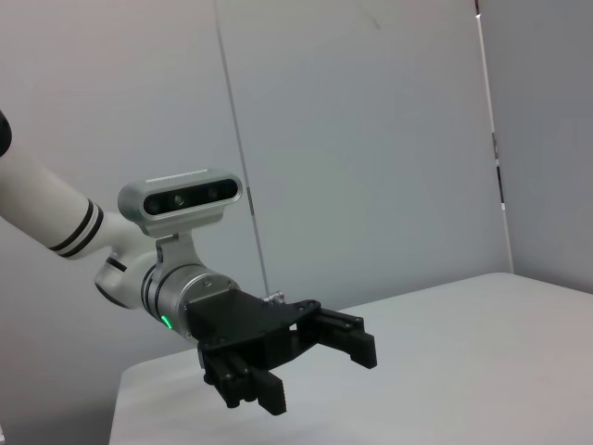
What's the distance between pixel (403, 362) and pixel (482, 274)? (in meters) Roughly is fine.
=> 0.37 m
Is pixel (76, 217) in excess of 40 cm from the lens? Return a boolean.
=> True
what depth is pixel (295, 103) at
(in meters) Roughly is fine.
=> 0.83 m
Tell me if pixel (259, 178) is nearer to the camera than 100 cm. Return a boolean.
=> True
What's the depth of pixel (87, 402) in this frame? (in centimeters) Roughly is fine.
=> 81 cm
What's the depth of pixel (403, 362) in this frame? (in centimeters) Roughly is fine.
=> 63 cm
